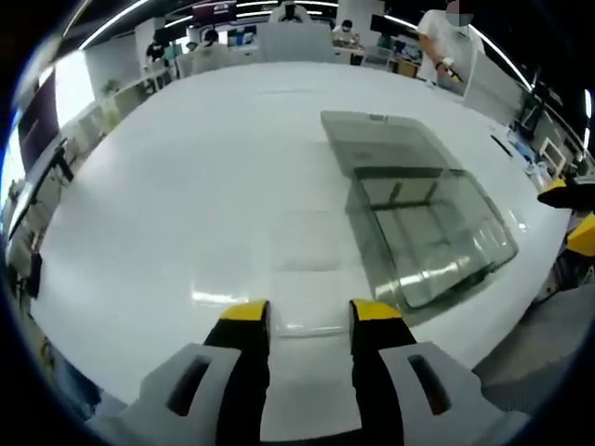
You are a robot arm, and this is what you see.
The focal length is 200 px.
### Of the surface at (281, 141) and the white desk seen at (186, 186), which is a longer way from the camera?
The surface at (281, 141).

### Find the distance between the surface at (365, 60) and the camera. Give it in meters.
Somewhere near 2.099 m.

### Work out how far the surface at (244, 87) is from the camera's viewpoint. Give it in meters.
It's roughly 0.453 m from the lens.

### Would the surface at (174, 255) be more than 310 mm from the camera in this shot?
No.

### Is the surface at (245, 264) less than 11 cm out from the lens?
No.

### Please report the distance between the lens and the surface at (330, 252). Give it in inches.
Its depth is about 6.4 in.

